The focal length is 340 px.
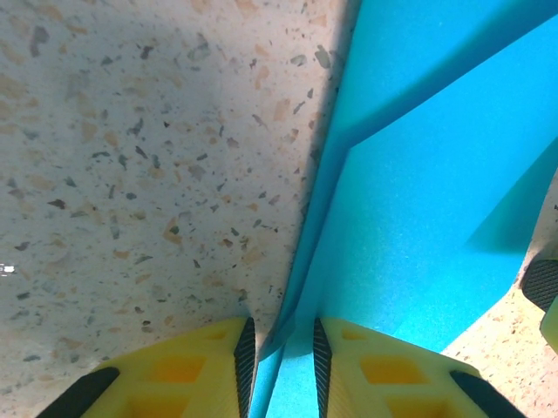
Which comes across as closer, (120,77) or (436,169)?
(120,77)

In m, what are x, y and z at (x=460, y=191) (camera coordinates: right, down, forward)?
(0.053, -0.005, 0.099)

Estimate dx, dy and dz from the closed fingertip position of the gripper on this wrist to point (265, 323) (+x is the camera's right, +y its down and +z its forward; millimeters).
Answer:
(-5, -2, 1)

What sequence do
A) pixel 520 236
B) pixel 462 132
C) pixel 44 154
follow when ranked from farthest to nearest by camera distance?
pixel 520 236, pixel 462 132, pixel 44 154

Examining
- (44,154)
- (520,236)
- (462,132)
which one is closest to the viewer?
(44,154)

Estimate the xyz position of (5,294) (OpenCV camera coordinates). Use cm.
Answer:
(-5.6, 1.8, 6.9)

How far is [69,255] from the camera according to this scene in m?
0.071

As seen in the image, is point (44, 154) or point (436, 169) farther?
point (436, 169)

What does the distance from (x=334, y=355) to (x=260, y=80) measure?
0.195 feet

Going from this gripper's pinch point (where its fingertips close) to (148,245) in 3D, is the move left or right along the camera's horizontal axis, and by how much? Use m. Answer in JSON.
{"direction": "left", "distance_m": 0.030}

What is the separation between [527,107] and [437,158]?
0.113 ft

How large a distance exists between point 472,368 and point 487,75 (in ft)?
0.237

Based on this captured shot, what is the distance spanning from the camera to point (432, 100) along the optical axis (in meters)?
0.085

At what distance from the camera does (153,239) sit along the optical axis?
76mm

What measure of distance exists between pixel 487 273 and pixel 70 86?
0.440ft

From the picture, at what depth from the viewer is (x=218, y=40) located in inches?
2.66

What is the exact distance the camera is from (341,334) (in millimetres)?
77

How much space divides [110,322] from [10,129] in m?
0.046

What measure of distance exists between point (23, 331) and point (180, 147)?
0.171 ft

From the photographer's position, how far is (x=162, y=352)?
0.229ft

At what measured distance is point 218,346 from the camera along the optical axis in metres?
0.072

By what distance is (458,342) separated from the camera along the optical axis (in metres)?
0.129

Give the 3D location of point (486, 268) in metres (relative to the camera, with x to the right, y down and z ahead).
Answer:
(0.073, 0.021, 0.118)

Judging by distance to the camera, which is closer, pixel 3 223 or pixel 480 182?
pixel 3 223

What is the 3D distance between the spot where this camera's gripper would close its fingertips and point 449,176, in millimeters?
64

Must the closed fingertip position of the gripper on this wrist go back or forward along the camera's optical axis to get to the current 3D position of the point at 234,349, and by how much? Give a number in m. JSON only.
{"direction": "back", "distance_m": 0.022}

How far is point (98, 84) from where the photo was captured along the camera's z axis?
63mm
